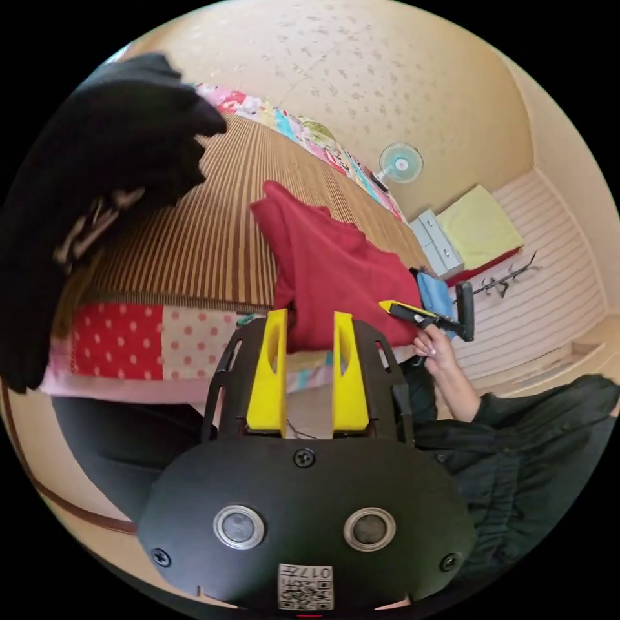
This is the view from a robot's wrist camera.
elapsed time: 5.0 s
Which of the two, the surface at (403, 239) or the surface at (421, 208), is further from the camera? The surface at (421, 208).
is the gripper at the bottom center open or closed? Open
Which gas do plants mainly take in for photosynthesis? Carbon dioxide
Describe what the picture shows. A wide-angle gripper camera view of a bedroom where a person holds a second gripper by a red garment on a bed, with dark fabric at the left and a fan in the background.
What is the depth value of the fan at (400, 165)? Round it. 1.3 m.
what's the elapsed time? The elapsed time is 5.0 s.
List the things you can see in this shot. There's a bed with a striped mat, red and black clothing, a fan, a small drawer unit, a person's hand and arm, and grippers with yellow jaws.
